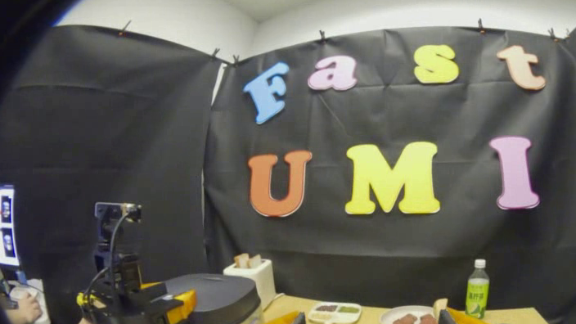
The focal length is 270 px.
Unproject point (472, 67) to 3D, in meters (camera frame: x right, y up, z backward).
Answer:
(0.772, 0.548, -0.913)

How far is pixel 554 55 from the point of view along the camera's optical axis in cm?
66.9

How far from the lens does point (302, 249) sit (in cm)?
101.2

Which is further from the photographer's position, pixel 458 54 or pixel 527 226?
pixel 458 54

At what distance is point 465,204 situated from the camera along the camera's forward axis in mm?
761

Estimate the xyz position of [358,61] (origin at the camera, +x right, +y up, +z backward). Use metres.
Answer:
(0.310, 0.583, -1.201)

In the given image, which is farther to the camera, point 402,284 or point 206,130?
point 206,130

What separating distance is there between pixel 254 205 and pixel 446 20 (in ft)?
5.070

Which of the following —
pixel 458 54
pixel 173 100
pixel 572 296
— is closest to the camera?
pixel 572 296

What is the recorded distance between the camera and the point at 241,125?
1365 mm

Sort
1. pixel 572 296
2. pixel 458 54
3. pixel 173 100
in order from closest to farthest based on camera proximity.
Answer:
1. pixel 572 296
2. pixel 458 54
3. pixel 173 100

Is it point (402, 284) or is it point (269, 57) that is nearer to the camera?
point (402, 284)

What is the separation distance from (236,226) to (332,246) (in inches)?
18.60

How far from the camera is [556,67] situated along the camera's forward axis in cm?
64.7

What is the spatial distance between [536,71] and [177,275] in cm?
195.8

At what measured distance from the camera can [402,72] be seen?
1.071 metres

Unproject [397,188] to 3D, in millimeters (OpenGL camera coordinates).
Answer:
(414, -109, -930)

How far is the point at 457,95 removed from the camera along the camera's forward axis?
2.990 ft

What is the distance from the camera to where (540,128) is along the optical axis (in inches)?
25.93

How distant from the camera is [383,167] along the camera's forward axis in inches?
38.98

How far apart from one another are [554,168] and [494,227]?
0.375 metres

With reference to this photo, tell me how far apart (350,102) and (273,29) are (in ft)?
4.257

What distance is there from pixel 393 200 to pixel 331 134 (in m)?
0.421
